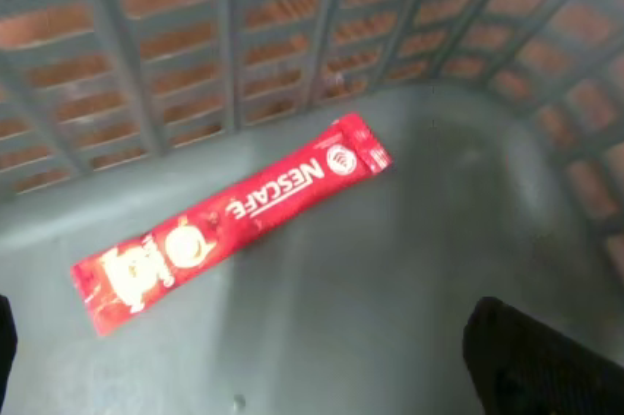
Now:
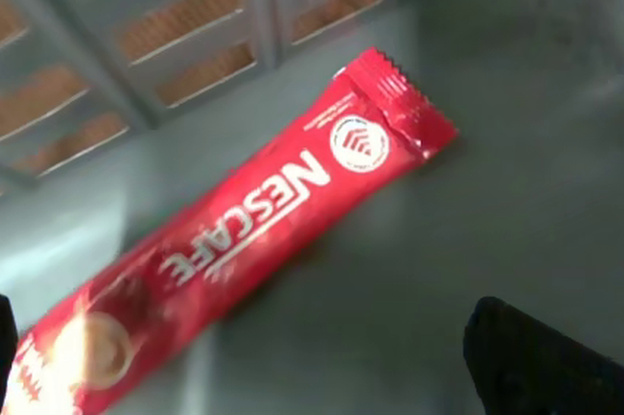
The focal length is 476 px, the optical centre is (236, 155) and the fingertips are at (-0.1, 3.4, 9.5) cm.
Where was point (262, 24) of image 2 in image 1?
[304, 90]
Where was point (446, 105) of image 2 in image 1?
[388, 149]
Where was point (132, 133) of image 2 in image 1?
[225, 134]
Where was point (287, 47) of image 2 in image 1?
[313, 103]
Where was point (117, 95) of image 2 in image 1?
[231, 110]
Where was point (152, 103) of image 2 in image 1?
[241, 119]
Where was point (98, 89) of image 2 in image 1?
[224, 107]
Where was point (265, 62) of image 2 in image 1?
[300, 108]
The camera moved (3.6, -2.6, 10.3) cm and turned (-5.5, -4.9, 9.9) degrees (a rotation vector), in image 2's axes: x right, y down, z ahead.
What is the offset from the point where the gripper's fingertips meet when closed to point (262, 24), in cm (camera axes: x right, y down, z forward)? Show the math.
Match in image 1: (304, 90)
Lens distortion: small
Corrected for the turn = (304, 90) rotated by (5.5, 4.9, -9.9) degrees = (331, 27)
Shift in x = 331 - 262 = 69 px
Pixels from centre = 331 - 236 = 95 px
Depth = (focal length * move right - pixels from centre * move ahead) / shift = (476 * 3.6 - 95 * 10.3) / 69 = (1713.6 - 978.5) / 69 = 735.1 / 69 = 10.7 cm
Right of the camera = (x - centre x) * depth / focal length = (262 - 236) * 10.7 / 476 = 0.6 cm
Down from the camera = (y - centre y) * depth / focal length = (24 - 155) * 10.7 / 476 = -2.9 cm
Offset = (right, down, depth) - fingertips = (0.6, -2.9, 10.7) - (-0.1, 3.4, 9.5) = (0.7, -6.3, 1.2) cm
Between the fingers? no
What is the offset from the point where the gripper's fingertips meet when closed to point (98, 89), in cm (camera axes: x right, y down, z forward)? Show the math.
Match in image 1: (224, 107)
Lens distortion: small
Corrected for the turn = (224, 107) rotated by (5.5, 4.9, -9.9) degrees = (253, 60)
Shift in x = 253 - 98 = 155 px
Pixels from centre = 253 - 236 = 17 px
Depth = (focal length * move right - pixels from centre * move ahead) / shift = (476 * 3.6 - 17 * 10.3) / 155 = (1713.6 - 175.1) / 155 = 1538.5 / 155 = 9.9 cm
Right of the camera = (x - centre x) * depth / focal length = (98 - 236) * 9.9 / 476 = -2.9 cm
Down from the camera = (y - centre y) * depth / focal length = (89 - 155) * 9.9 / 476 = -1.4 cm
Offset = (right, down, depth) - fingertips = (-2.9, -1.4, 9.9) - (-0.1, 3.4, 9.5) = (-2.8, -4.8, 0.4) cm
Between the fingers? no
